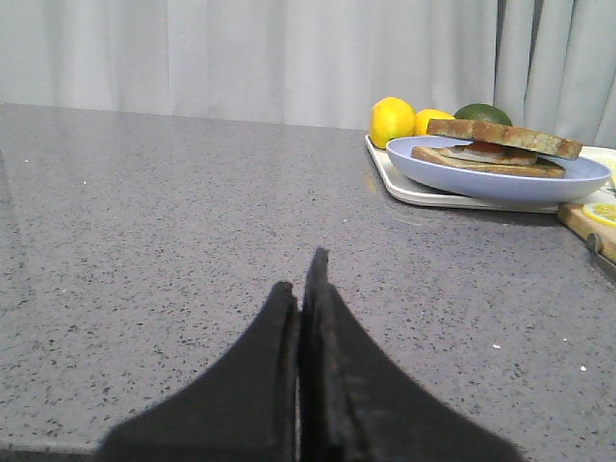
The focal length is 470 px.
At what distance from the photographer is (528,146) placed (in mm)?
474

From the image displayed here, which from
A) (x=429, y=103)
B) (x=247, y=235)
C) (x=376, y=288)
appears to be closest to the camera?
(x=376, y=288)

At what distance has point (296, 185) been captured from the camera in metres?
0.500

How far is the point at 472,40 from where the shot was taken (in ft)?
2.380

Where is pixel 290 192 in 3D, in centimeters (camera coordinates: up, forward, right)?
(1.7, 47.6, -1.9)

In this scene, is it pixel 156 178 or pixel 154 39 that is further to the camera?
pixel 154 39

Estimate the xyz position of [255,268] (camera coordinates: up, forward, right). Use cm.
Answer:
(-4.1, 32.9, -3.7)

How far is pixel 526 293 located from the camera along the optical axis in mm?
321

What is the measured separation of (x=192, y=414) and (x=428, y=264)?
0.307 m

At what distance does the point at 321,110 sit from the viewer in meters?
0.774

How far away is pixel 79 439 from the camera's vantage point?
19.0 cm

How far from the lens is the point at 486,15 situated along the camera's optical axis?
0.708 metres

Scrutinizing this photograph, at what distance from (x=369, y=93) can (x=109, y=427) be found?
65.8 cm

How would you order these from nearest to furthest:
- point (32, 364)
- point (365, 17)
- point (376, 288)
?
point (32, 364), point (376, 288), point (365, 17)

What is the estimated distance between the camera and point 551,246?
0.396 m

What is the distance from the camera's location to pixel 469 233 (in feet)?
1.346

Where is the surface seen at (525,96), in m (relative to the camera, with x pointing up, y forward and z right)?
(0.184, 0.774, 0.352)

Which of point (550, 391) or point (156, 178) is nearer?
point (550, 391)

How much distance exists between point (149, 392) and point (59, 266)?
0.141m

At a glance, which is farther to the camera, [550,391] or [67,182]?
[67,182]

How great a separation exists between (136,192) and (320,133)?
359 millimetres

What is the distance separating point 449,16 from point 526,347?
1.938 feet

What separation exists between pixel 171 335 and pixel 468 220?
291 mm
